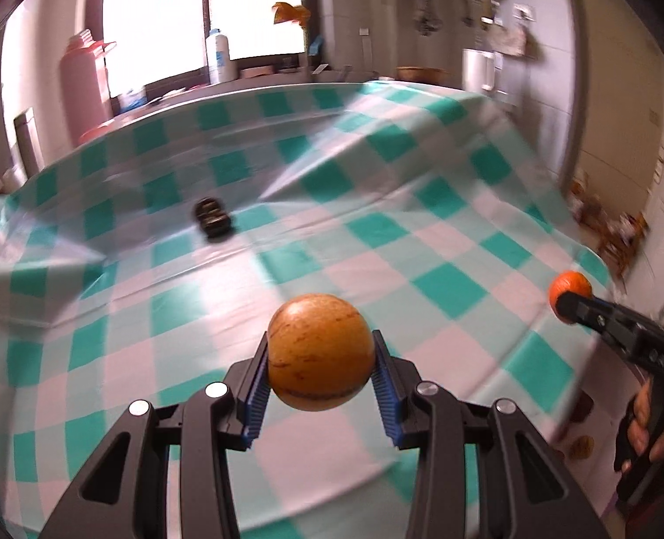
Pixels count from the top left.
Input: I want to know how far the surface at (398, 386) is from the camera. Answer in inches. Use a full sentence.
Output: The z-distance from the camera to the surface at (398, 386) is 3.2 inches.
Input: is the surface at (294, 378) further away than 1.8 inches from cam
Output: yes
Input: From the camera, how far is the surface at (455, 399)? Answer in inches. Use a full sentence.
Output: The distance from the camera to the surface at (455, 399) is 2.8 inches.
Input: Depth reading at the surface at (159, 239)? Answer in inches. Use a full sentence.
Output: The camera depth at the surface at (159, 239) is 12.2 inches.
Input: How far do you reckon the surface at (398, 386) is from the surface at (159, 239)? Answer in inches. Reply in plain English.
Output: Straight-line distance, the surface at (398, 386) to the surface at (159, 239): 13.8 inches.
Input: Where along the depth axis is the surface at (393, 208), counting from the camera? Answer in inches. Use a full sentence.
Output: The picture puts the surface at (393, 208) at a depth of 13.1 inches.
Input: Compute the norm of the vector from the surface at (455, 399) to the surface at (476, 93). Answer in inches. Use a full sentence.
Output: From the surface at (455, 399) to the surface at (476, 93) it is 18.3 inches.
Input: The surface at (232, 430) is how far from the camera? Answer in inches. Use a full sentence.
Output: Looking through the camera, the surface at (232, 430) is about 2.5 inches away.
